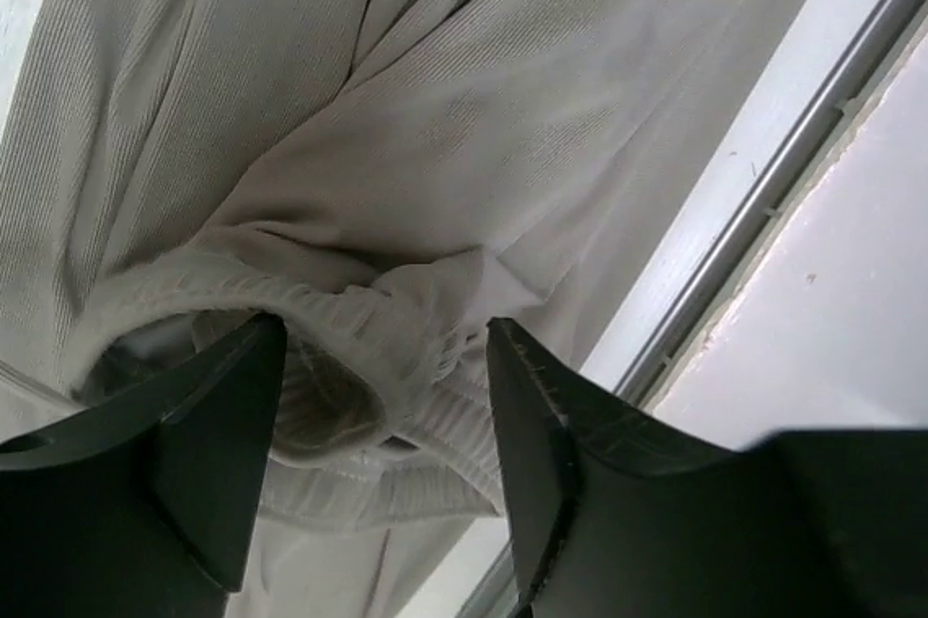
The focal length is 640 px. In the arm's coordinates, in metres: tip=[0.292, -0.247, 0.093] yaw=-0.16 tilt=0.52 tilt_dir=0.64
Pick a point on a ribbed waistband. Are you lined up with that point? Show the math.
Ribbed waistband: at (371, 326)
Where the gripper would land: (317, 216)
Error right in the image ~ 0.007 m
Error up in the image ~ -0.024 m
Image right, in the arm's axes = (cos(yaw), sin(yaw)) = (cos(-0.16), sin(-0.16)) = (0.987, -0.159)
Image up, in the arm's axes = (-sin(yaw), cos(yaw)) = (0.159, 0.987)
Move = error right * image right + error up * image up = 0.007 * (0.987, -0.159) + (-0.024) * (0.159, 0.987) = (0.003, -0.025) m
Target = tip + move = (0.292, -0.247) + (0.003, -0.025) = (0.295, -0.272) m
Distance to move = sqrt(0.003**2 + (-0.025)**2) = 0.025 m
Lined up (within 0.02 m)? 0.025 >= 0.02, so no
